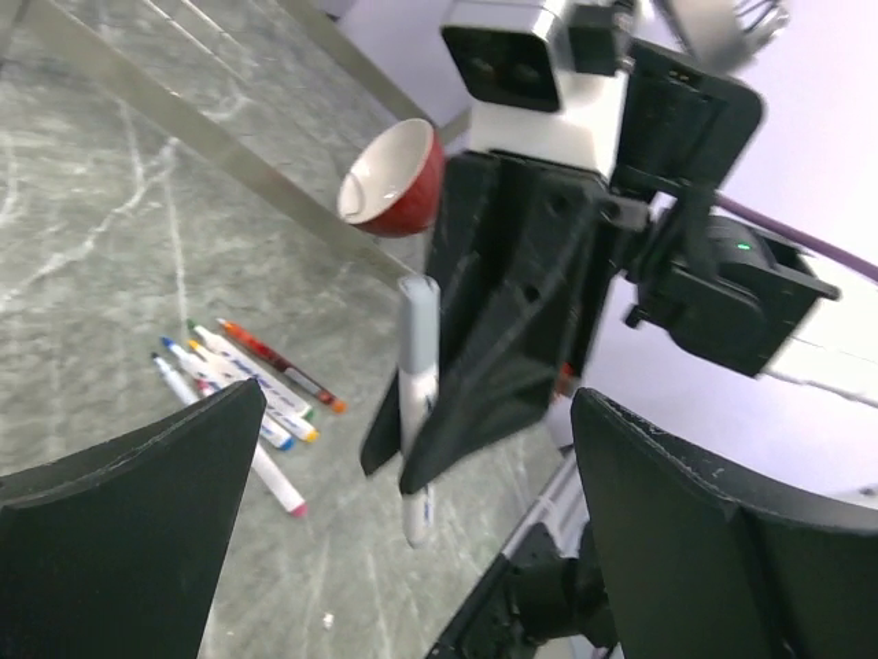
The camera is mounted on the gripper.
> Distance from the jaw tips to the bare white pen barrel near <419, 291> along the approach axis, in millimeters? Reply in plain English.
To be level with the bare white pen barrel near <419, 291>, the gripper must still advance 31 millimeters.
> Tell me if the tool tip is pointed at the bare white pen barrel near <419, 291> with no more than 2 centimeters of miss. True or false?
true
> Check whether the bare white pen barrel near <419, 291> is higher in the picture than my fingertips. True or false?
True.
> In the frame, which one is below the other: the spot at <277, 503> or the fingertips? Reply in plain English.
The spot at <277, 503> appears below the fingertips in the frame.
